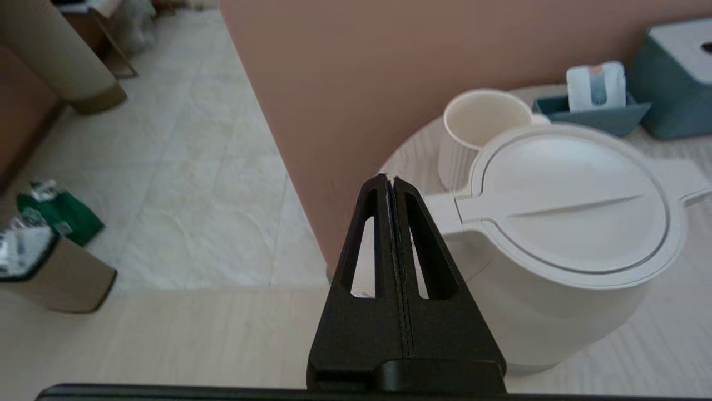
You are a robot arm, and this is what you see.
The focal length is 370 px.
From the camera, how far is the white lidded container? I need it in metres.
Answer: Depth: 0.206 meters.
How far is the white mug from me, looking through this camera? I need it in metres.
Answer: Around 0.424 meters.
